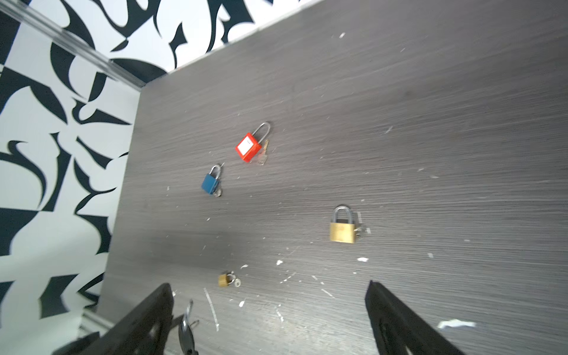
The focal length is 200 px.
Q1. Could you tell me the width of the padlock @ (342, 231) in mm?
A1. 35

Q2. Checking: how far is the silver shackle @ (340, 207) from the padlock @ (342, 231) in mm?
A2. 35

